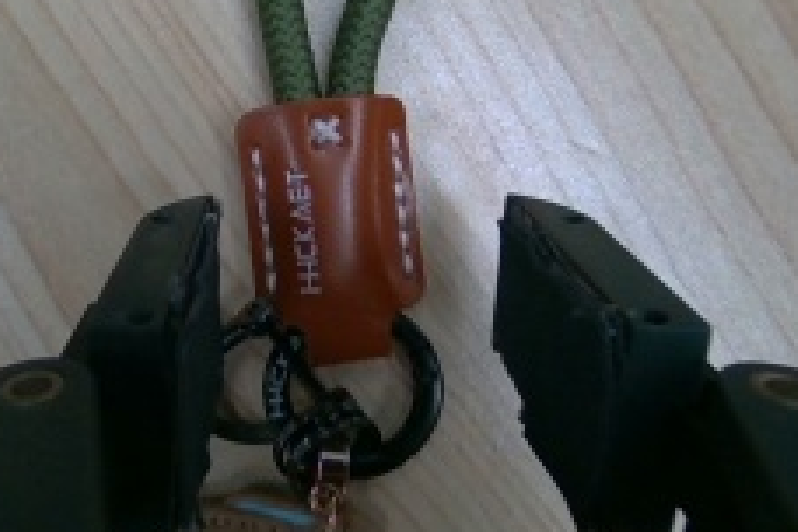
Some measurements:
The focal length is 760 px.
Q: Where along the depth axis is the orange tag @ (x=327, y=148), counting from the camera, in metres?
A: It's about 0.110 metres away.
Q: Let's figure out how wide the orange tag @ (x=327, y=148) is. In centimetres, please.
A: Roughly 2.5 centimetres.
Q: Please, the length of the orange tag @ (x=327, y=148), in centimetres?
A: Somewhere around 3.9 centimetres.
